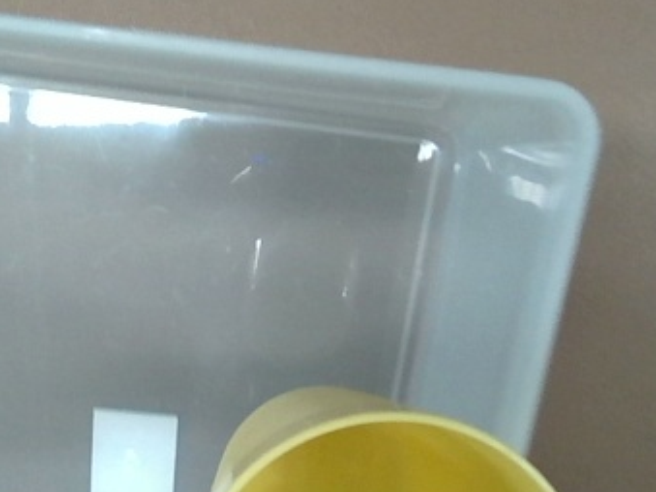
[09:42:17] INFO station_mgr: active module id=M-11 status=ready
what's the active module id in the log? M-11
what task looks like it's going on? it's not clear, but it might be moving a yellow cup-like thing into or out of a clear plastic bin.
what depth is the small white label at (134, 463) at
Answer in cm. 30.3
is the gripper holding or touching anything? can't tell, no gripper fingers are clearly visible
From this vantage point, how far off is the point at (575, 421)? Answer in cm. 31.6
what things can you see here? a clear plastic bin or tray, a yellow round-rimmed object like a cup, a small white rectangle and a brown surface.
